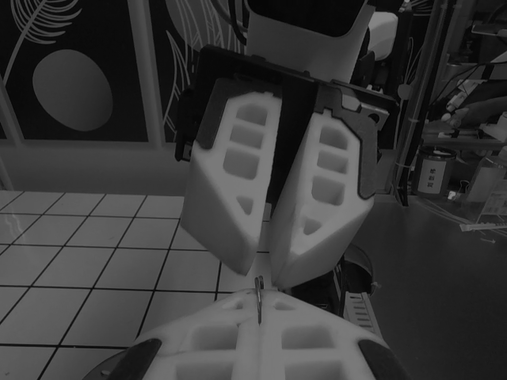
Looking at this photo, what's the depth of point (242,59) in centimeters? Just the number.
13

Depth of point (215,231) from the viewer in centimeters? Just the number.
10

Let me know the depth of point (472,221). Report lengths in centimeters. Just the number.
67

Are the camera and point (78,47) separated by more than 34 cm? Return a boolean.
True

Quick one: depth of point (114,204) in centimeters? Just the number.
71

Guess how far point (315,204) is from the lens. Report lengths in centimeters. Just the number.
10

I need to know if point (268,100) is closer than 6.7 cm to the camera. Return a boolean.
False

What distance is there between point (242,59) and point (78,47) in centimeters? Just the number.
69

